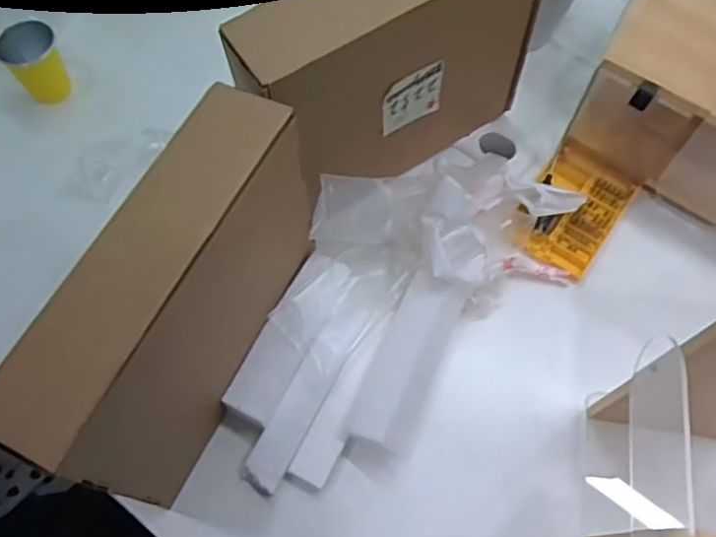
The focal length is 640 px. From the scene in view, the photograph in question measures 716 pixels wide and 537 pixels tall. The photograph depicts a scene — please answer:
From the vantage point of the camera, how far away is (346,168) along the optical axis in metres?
0.719

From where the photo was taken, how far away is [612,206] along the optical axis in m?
0.776

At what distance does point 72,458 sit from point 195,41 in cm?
62.5

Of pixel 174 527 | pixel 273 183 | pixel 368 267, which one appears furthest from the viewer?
pixel 368 267

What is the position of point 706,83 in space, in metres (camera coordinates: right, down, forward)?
(0.362, -0.192, 0.660)

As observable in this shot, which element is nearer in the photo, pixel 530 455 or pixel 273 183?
pixel 273 183

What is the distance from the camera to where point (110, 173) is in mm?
806

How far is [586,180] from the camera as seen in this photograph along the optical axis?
80.6cm

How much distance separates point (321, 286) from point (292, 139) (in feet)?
0.692

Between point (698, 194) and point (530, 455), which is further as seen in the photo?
point (698, 194)

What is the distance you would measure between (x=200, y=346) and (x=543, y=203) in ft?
1.365

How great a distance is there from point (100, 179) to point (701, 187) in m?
0.739

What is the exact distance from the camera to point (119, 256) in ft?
1.496

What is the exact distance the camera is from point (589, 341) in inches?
28.71

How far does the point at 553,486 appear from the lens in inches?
26.30

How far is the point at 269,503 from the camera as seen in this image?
0.663 meters

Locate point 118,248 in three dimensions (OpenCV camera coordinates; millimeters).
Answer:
(-172, -14, 458)

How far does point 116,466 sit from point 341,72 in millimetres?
438

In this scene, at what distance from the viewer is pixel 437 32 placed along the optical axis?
719 millimetres

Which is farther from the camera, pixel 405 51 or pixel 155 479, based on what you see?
pixel 405 51

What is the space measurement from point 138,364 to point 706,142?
684 mm

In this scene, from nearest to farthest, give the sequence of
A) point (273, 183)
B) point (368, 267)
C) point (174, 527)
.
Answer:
point (273, 183)
point (174, 527)
point (368, 267)

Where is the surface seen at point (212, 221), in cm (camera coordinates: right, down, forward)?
(-11.2, -3.6, 49.0)
